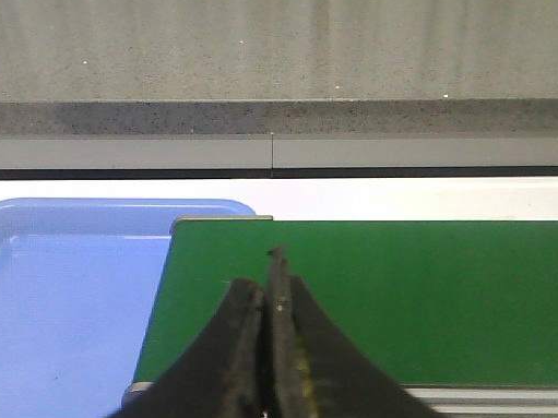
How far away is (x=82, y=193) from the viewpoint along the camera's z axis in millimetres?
564

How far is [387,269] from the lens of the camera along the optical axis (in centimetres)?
37.1

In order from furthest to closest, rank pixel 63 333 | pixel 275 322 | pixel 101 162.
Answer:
pixel 101 162 → pixel 63 333 → pixel 275 322

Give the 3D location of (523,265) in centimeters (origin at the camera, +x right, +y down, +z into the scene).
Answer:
(16.6, 3.8, 37.3)

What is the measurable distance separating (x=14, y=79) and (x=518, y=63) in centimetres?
56.6

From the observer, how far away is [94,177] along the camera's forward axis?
0.595 meters

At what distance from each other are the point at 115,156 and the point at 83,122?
0.161 feet

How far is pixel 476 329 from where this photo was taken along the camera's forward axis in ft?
1.075

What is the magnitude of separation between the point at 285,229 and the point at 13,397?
0.719ft

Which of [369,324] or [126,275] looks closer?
[369,324]

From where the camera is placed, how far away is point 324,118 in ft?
1.813

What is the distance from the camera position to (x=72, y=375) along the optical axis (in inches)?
14.93

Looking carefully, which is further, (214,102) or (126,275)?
(214,102)

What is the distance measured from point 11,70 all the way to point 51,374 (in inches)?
15.30

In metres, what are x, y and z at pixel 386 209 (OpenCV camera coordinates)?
(0.109, 0.000, 0.548)

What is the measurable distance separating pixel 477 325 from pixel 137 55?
1.675ft

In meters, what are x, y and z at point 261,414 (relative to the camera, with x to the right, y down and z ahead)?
(-0.003, 0.035, 0.094)

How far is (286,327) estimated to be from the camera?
0.093m

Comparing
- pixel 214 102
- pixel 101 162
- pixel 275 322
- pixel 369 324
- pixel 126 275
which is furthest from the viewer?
pixel 101 162

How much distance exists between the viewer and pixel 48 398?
36.4 cm

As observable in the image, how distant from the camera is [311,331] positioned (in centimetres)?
9.1
